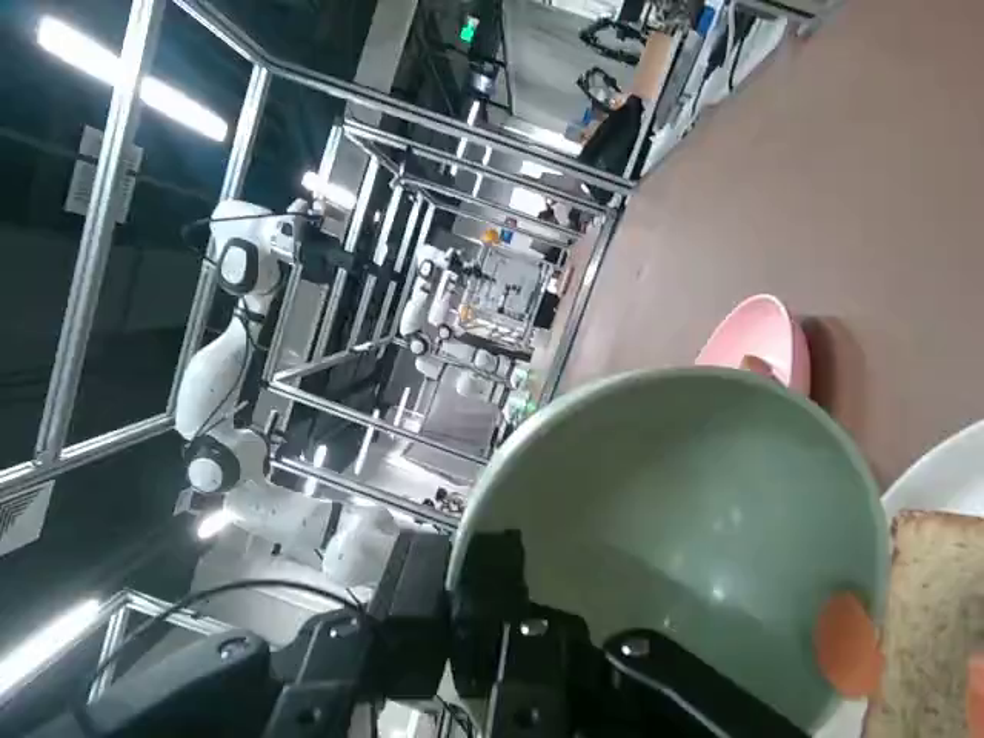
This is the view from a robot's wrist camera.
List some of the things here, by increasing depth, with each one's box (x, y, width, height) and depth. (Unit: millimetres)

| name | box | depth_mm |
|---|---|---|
| orange oval object | [813, 592, 71, 108] | 147 |
| bread slice | [864, 512, 120, 226] | 189 |
| white plate | [815, 421, 169, 317] | 213 |
| pink bowl | [696, 295, 114, 102] | 434 |

